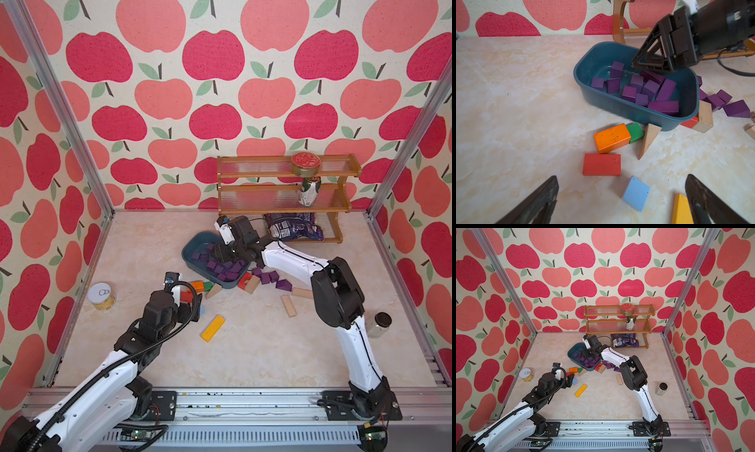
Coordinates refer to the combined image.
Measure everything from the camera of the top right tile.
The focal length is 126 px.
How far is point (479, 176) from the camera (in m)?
0.189
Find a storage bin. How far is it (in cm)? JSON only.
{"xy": [637, 114], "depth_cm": 23.4}
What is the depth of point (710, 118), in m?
0.255
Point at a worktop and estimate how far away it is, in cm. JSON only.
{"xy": [520, 96], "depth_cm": 27.5}
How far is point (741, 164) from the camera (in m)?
0.238
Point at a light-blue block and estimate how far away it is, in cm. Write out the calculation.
Pixel: (636, 193)
Opposite edges: (626, 189), (646, 198)
Size in the image = sqrt((646 - 626)^2 + (198 - 189)^2) = 22 px
Physical size: about 3.0 cm
Depth = focal length * physical size / size in the image = 126 * 3.0 / 22 = 17.2 cm
